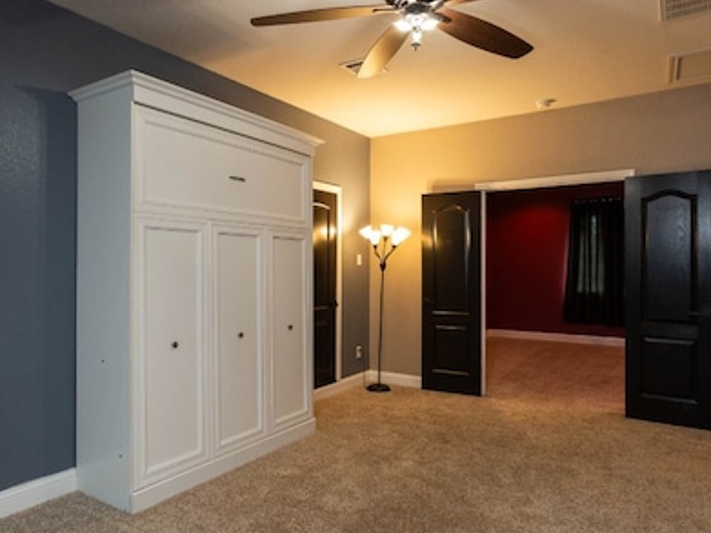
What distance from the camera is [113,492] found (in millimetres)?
2811

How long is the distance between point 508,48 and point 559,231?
22.9 ft

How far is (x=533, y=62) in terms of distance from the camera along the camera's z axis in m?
3.89

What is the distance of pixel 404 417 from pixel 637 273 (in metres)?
2.21

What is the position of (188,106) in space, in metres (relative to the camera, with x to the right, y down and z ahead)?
(-0.95, -0.91, 3.04)

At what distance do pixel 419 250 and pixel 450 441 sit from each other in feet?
7.29

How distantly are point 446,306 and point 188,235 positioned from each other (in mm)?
3035

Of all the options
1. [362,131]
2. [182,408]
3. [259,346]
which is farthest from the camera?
[362,131]

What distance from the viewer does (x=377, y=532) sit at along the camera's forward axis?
261 centimetres

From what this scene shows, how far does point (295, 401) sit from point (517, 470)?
153cm

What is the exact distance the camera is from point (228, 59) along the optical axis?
3.72 m

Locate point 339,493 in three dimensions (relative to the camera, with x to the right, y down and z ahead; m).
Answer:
(-0.10, 1.25, 3.02)

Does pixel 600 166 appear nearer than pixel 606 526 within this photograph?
No

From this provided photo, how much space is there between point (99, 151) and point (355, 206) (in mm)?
3131

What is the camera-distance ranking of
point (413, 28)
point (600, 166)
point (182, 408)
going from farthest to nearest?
1. point (600, 166)
2. point (182, 408)
3. point (413, 28)

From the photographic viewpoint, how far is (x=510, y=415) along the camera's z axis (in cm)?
469

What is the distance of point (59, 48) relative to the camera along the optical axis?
9.65 ft

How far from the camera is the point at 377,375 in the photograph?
19.3ft

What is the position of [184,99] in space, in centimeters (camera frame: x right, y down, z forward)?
(-96, -94, 301)

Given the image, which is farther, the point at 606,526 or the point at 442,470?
the point at 442,470

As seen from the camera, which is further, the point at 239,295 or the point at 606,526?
the point at 239,295

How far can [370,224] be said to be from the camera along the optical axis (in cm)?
594

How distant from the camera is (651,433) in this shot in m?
4.24
